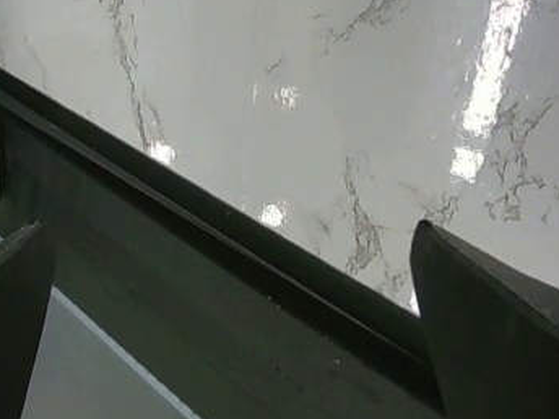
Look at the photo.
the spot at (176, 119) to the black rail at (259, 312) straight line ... 0.108 meters
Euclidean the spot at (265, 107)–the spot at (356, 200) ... 0.058 meters
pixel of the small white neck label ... not in the image
